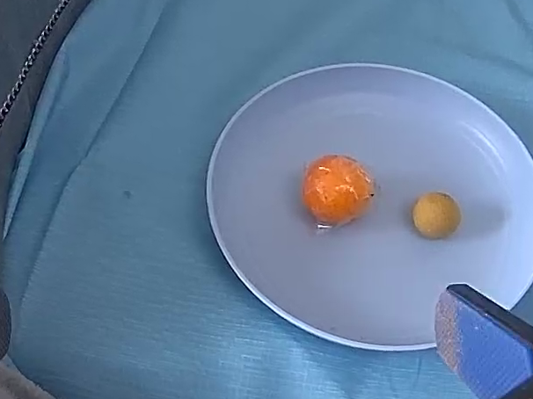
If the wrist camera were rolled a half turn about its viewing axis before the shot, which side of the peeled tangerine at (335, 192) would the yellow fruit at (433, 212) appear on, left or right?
left
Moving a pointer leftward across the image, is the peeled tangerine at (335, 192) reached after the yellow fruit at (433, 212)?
yes
